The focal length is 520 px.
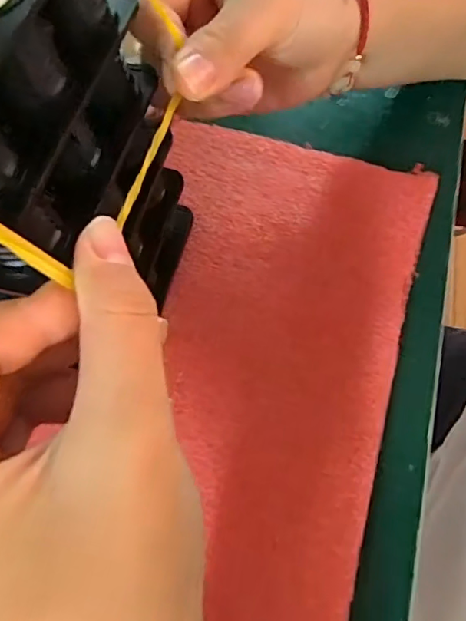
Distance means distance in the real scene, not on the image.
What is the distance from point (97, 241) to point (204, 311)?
0.438ft

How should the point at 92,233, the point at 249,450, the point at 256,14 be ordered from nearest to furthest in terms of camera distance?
1. the point at 92,233
2. the point at 256,14
3. the point at 249,450

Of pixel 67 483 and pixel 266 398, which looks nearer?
pixel 67 483

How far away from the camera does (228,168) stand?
29.5 centimetres

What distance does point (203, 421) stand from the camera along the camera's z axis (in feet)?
0.81

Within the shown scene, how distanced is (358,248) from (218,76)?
0.437 ft

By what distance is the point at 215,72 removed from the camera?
0.546 ft

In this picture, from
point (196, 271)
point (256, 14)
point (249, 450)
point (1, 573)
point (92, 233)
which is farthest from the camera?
point (196, 271)

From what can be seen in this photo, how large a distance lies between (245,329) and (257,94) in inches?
4.48

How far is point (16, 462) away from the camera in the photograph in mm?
116

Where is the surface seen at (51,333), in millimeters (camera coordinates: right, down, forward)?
(-44, 4, 128)

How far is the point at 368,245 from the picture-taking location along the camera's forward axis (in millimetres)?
270

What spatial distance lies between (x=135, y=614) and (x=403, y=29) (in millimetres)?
259

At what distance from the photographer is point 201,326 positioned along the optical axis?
26.1 cm

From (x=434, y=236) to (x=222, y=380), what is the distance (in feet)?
0.49

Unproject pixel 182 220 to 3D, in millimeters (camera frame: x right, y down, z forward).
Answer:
(-28, -52, 281)

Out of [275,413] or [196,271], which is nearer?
[275,413]

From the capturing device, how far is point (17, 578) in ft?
0.36

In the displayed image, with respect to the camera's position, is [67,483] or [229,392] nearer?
[67,483]

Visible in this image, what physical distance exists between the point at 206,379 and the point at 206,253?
6.7cm

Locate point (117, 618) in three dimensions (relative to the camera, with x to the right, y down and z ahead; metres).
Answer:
(-0.024, 0.062, 0.119)

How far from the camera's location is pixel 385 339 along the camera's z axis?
0.25 metres

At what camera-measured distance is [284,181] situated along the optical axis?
11.35 inches
